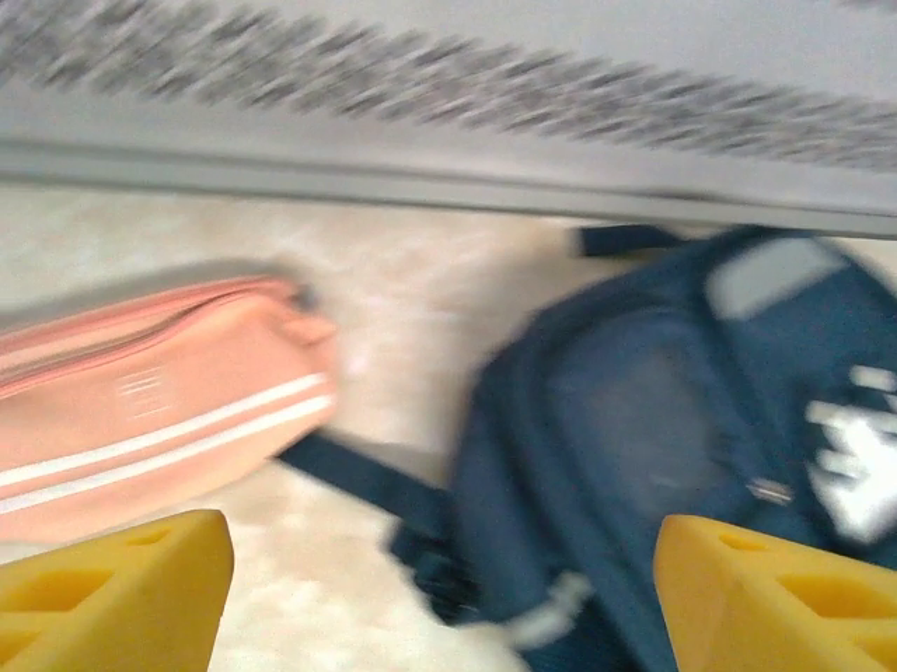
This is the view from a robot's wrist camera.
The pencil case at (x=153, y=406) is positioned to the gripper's left.
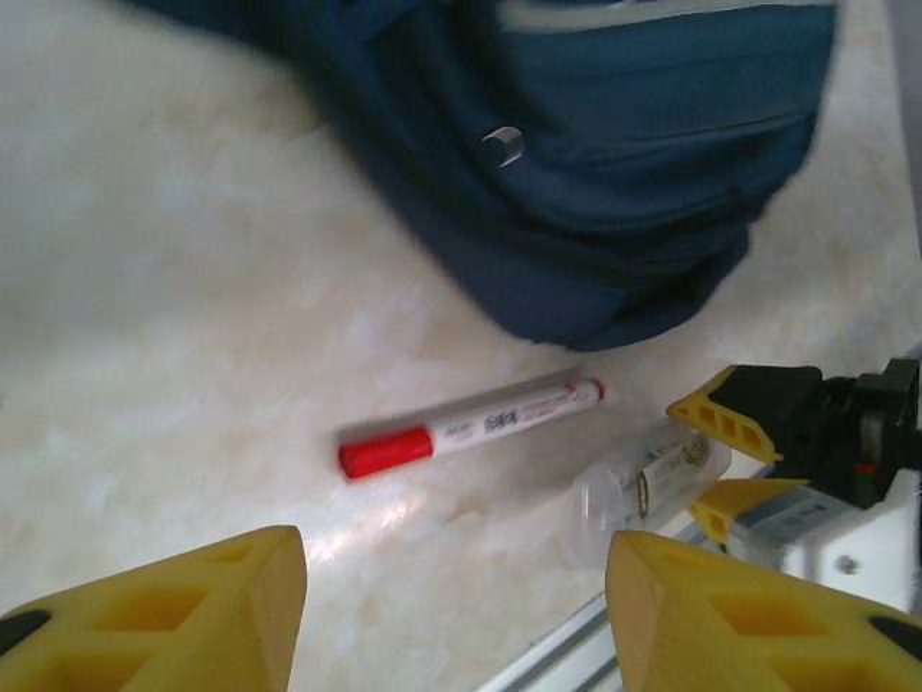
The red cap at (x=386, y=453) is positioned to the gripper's left.
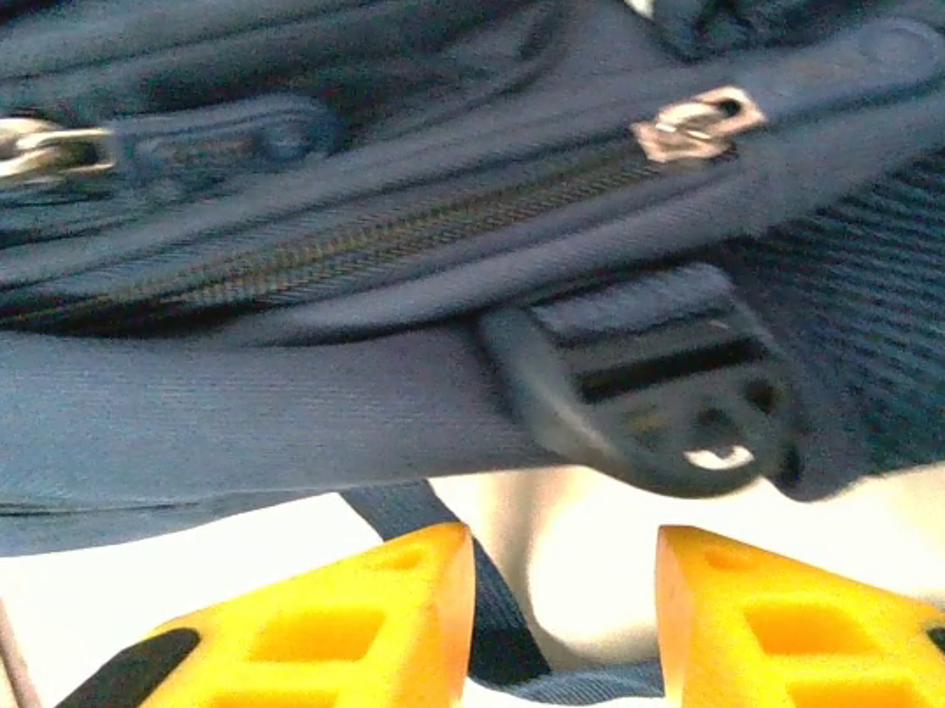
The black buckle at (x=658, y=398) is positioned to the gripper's right.
